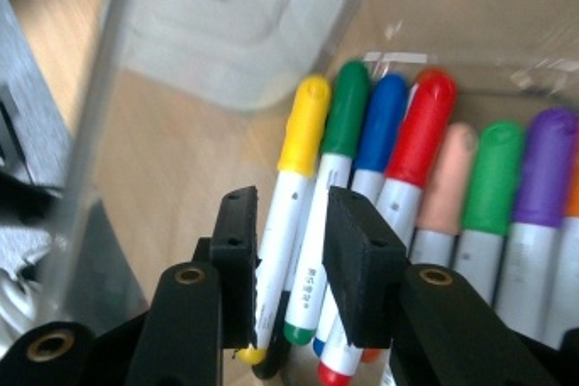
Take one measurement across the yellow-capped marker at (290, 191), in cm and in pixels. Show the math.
Actual size: about 13.6 cm
Opposite edges: (254, 362), (316, 74)
Size in the image = sqrt((316 - 254)^2 + (362 - 74)^2) = 295 px
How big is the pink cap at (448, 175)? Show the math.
Actual size: about 4.6 cm
Opposite edges: (437, 230), (459, 124)
Size in the image = sqrt((459 - 437)^2 + (230 - 124)^2) = 108 px
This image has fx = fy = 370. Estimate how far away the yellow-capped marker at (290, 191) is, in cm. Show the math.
Depth = focal length * actual size / size in the image = 370 * 13.6 / 295 = 17.1 cm
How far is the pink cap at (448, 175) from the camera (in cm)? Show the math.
Depth = focal length * actual size / size in the image = 370 * 4.6 / 108 = 15.8 cm
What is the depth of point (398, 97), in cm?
16.5
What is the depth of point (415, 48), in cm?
18.3
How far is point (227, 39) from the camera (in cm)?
21.9
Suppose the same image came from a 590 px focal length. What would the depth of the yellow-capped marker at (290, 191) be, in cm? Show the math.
Depth = focal length * actual size / size in the image = 590 * 13.6 / 295 = 27.2 cm
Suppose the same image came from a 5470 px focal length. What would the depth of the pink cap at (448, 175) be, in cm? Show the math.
Depth = focal length * actual size / size in the image = 5470 * 4.6 / 108 = 233.0 cm
